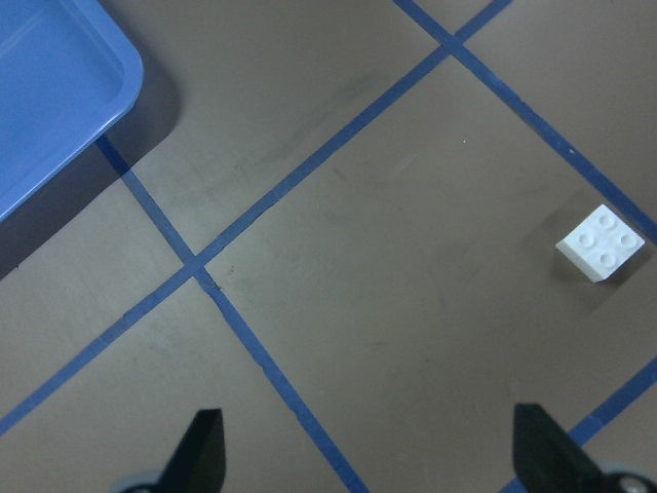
Q1. Give the along-axis distance from the fingertip plane to the block at pixel [603, 241]. Report lengths in mm. Tell me briefly.
A1. 121 millimeters forward.

Q2. Is the block at pixel [603, 241] to your left, gripper-wise?
A2. No.

Q3. For the block at pixel [603, 241], give the up-or-down offset from the gripper's boresight in the wrist image. Report lengths in mm. Answer in a sentence.
A3. The block at pixel [603, 241] is 47 millimeters up.

